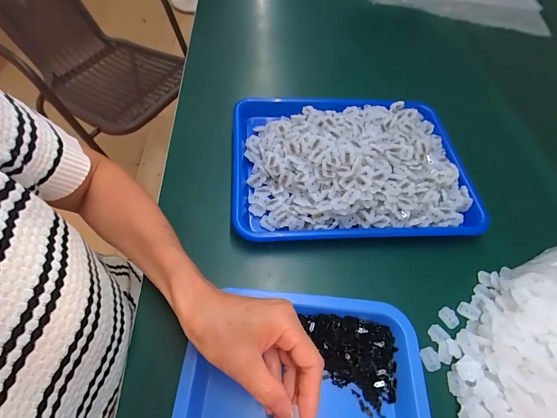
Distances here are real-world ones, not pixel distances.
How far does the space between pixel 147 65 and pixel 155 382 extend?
3.726 ft

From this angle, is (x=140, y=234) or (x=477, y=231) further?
(x=477, y=231)

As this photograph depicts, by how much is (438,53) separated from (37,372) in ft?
3.559

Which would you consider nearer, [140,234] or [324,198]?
[140,234]

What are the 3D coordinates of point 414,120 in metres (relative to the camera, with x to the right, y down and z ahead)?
(0.213, -0.139, 0.447)

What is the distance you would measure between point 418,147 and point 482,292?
200 millimetres

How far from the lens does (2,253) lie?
0.603ft

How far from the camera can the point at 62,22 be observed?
97.3 cm

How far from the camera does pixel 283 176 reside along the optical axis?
1.219 feet

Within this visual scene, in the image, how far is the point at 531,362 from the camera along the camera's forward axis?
0.877 ft

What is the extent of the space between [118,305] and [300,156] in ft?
0.884

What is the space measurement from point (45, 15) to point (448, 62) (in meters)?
1.302

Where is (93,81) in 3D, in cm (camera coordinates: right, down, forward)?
(-65.1, -45.0, 100.2)

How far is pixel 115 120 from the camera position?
907 mm

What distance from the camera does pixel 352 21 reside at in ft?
2.806

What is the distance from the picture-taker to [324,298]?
0.300 m

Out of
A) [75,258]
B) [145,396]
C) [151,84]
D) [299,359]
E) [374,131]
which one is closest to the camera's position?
[299,359]

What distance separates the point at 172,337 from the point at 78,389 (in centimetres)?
8.8

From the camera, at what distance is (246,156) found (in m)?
0.411

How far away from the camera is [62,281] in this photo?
0.215 meters

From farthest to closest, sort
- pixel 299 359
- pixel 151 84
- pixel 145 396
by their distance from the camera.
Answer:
pixel 151 84
pixel 145 396
pixel 299 359

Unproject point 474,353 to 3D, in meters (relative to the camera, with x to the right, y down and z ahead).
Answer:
(0.205, 0.151, 0.298)

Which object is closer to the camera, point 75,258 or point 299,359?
point 299,359
